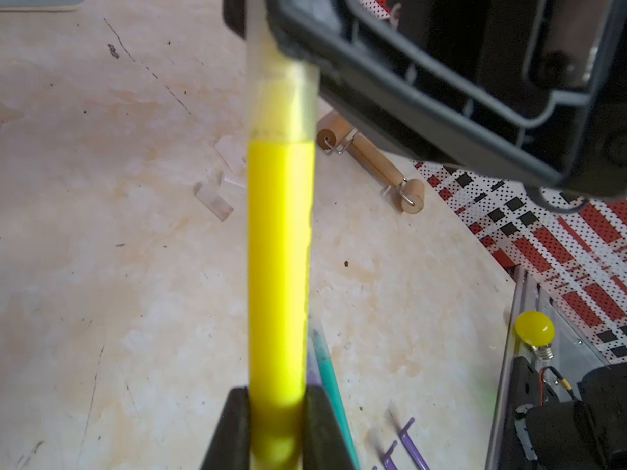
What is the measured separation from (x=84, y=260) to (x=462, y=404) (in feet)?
1.287

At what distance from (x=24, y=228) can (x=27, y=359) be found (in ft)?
0.276

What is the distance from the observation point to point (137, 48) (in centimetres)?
36.1

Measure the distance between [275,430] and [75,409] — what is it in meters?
0.187

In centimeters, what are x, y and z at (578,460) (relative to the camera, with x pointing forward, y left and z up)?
(36.9, -24.7, -19.8)

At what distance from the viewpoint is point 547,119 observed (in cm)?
8.1

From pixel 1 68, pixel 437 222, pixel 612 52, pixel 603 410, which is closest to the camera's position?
pixel 612 52

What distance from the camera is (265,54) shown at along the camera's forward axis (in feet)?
0.190

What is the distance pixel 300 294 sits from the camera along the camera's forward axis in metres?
0.073

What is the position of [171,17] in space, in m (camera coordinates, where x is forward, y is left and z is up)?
(0.427, 0.191, 0.274)

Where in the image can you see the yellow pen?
[277,254]

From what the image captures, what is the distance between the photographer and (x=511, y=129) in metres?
0.077

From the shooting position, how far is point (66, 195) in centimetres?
24.4

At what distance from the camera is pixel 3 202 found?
0.707 ft

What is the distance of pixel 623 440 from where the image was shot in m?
0.332

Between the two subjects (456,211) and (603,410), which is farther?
(456,211)

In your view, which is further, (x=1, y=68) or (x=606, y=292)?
(x=606, y=292)

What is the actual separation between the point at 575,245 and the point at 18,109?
2.509ft
